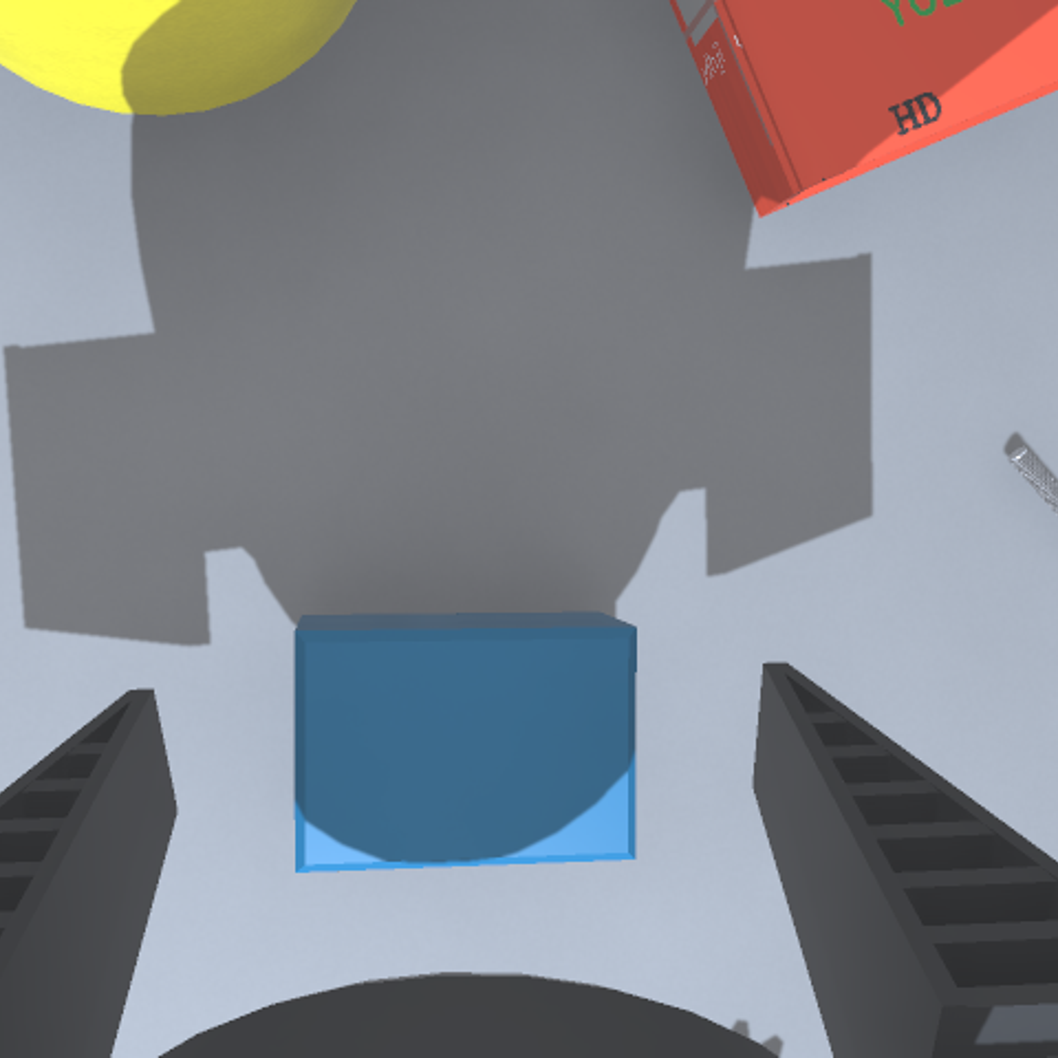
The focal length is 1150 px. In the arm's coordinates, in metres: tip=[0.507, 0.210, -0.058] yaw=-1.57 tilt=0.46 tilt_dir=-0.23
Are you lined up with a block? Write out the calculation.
Block: pixel (463, 739)
Going straight down, the gripper lands at: (456, 727)
Gap right in the image ≈ 0.001 m
Gap up in the image ≈ -0.002 m
Image right, in the arm's axes = (cos(yaw), sin(yaw)) = (cos(-1.57), sin(-1.57)) = (0.001, -1.000)
Image up, in the arm's axes = (-sin(yaw), cos(yaw)) = (1.000, 0.001)
Move = gap right × image right + gap up × image up = 0.001 × (0.001, -1.000) + (-0.002) × (1.000, 0.001) = (-0.002, -0.001) m
New position = tip + move = (0.507, 0.210) + (-0.002, -0.001) = (0.505, 0.209) m
Length of the move = √((-0.002)² + (-0.001)²) = 0.002 m
Lined up (within 0.02 m)? 0.002 < 0.02, so yes
